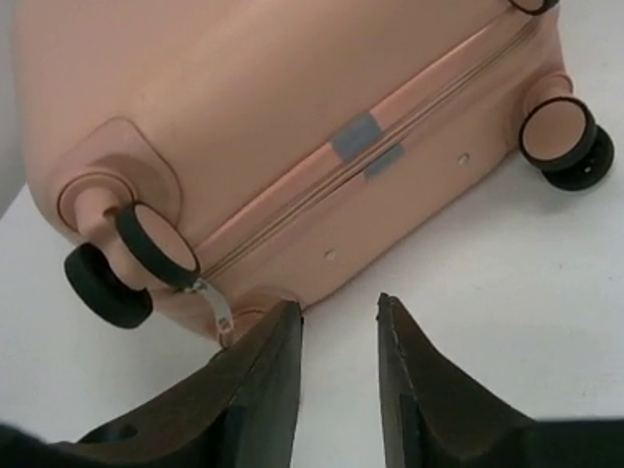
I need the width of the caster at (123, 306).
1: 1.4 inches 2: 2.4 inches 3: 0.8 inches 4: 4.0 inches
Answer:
3
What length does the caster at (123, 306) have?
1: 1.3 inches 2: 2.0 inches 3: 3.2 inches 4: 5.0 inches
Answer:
2
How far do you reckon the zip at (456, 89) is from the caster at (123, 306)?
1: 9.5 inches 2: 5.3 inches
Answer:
1
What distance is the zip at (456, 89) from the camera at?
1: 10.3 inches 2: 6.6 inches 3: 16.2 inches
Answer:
3
